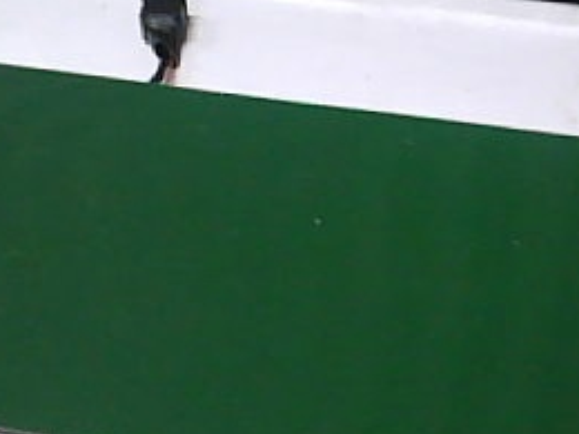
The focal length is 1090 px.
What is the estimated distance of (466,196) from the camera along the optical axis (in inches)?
14.06

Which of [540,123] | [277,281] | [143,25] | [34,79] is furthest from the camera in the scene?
[143,25]

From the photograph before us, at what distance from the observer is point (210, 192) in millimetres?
363

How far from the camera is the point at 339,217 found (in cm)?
35.3

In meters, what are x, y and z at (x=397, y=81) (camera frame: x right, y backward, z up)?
(0.049, -0.504, 0.061)

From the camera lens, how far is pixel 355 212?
1.163ft

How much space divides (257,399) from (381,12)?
281 millimetres

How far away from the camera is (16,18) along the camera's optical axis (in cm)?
54.5

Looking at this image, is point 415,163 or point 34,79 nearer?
point 415,163

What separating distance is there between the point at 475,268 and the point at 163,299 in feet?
0.32

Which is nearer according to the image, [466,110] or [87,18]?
[466,110]

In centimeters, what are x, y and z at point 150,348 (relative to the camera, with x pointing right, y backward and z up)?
(-4.1, -32.1, -3.8)

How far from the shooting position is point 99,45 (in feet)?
1.74

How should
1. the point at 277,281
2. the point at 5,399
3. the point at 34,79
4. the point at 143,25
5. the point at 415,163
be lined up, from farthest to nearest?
the point at 143,25
the point at 34,79
the point at 415,163
the point at 277,281
the point at 5,399

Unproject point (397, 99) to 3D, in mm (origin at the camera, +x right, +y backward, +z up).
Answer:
(49, -497, 53)

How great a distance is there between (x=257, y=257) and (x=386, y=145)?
0.07 m

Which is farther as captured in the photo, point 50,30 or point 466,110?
point 50,30

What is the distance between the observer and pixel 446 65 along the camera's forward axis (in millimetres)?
511

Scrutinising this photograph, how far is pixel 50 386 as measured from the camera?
314 mm

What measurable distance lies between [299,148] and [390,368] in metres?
0.10

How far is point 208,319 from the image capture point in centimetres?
32.8

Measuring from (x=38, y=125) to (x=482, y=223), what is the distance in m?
0.16
